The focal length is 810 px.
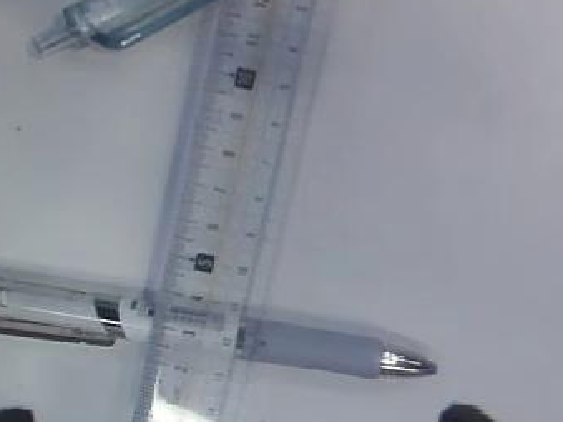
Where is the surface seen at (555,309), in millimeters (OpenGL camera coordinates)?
(75, -27, -231)

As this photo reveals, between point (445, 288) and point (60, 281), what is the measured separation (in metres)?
0.108

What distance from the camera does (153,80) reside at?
22.4cm

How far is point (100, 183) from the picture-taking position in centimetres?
22.6

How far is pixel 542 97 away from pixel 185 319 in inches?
4.45

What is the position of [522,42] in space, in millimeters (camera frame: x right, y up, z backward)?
(64, 45, -227)

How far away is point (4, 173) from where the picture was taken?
22.5 centimetres

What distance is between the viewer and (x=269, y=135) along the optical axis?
0.711ft

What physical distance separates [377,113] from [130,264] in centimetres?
8.0

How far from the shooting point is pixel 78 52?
0.732 ft

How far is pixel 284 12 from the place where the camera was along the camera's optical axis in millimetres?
216

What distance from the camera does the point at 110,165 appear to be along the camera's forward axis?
22.5 centimetres

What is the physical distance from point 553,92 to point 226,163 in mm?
90

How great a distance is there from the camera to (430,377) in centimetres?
23.1

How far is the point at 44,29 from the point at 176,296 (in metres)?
0.081

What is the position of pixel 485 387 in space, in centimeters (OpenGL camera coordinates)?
(5.7, -5.0, -23.2)

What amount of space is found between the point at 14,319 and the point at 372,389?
0.103 metres

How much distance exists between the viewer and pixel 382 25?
8.87 inches
